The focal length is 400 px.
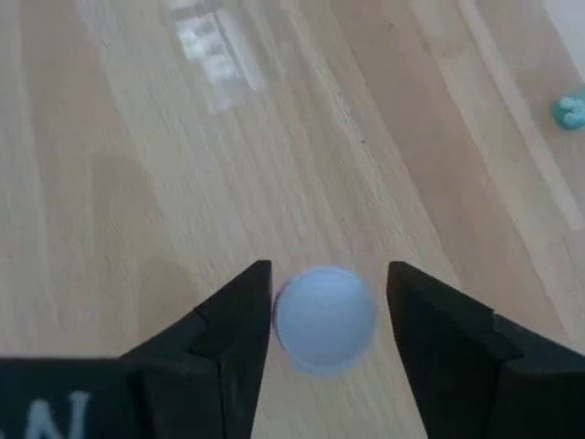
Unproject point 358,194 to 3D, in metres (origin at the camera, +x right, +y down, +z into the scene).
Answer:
(0.029, -0.011, 0.172)

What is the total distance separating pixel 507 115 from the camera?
242 millimetres

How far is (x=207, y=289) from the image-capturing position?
15.7cm

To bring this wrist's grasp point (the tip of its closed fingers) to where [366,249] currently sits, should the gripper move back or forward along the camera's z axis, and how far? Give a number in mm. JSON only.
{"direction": "forward", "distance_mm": 59}

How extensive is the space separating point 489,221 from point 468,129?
2.21 inches

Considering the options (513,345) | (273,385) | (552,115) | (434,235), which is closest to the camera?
(513,345)

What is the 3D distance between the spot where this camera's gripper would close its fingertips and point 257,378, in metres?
0.03

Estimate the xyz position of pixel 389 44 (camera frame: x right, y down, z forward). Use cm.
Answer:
(5.9, -10.6, 23.8)

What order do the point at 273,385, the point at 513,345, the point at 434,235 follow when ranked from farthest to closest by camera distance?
1. the point at 434,235
2. the point at 273,385
3. the point at 513,345

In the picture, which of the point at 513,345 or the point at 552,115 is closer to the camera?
the point at 513,345

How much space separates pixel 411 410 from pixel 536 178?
162mm

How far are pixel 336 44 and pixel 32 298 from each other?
0.660ft

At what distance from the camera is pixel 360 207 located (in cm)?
17.1

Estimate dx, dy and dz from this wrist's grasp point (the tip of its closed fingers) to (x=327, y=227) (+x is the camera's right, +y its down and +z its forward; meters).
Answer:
(0.004, -0.015, 0.059)

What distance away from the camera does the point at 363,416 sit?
0.511 feet

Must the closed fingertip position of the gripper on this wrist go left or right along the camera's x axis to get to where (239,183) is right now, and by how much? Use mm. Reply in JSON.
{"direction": "left", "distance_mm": 33}

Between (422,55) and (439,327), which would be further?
(422,55)

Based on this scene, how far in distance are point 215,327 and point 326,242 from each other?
0.10 metres

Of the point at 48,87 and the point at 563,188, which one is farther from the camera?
the point at 563,188

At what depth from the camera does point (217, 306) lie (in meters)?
0.08

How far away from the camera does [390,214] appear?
17.2 cm

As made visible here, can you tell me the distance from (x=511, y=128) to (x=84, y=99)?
0.23 meters

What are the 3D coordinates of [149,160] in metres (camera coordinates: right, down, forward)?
(-0.059, -0.024, 0.163)

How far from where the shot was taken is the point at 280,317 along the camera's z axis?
0.318 feet

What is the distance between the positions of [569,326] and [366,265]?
0.475 feet

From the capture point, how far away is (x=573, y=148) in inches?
9.61

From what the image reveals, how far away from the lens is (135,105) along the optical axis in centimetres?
16.6
